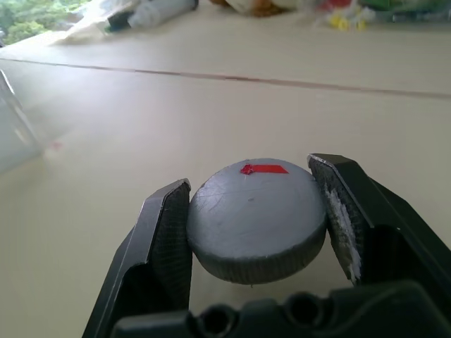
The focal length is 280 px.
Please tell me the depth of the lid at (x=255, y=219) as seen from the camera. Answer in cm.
8.2 cm

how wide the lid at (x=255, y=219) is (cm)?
4.2 cm

